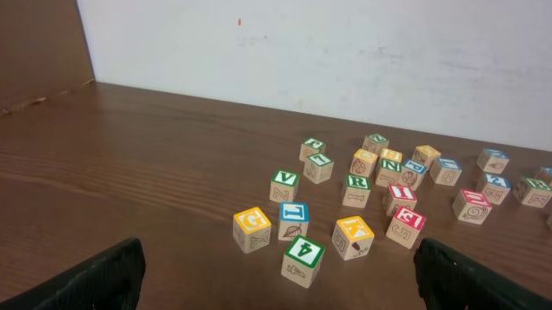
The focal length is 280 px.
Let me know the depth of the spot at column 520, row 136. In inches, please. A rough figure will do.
22 inches
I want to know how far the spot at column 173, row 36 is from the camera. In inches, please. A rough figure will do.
23 inches
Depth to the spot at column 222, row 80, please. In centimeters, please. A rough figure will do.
62 centimeters
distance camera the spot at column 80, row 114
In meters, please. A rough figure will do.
0.52 meters
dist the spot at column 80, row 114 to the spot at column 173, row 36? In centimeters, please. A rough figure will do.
24 centimeters
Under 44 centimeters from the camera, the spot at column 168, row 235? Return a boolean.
true
